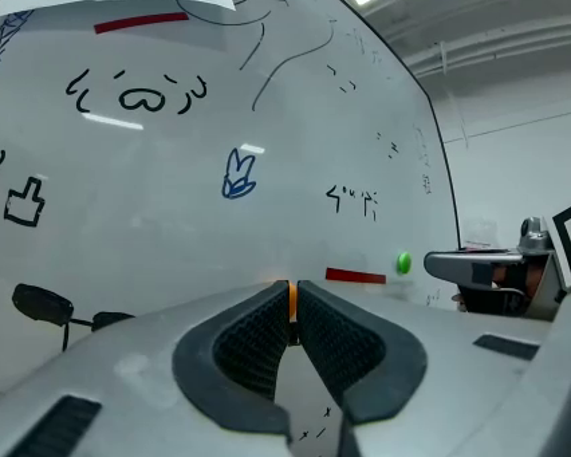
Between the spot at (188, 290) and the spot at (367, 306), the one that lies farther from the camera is the spot at (188, 290).
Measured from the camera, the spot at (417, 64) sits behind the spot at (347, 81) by 1.132 m.
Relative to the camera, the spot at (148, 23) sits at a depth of 0.088 m.
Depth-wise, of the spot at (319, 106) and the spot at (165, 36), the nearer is the spot at (165, 36).
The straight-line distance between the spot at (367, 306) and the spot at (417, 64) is 2.421 m.
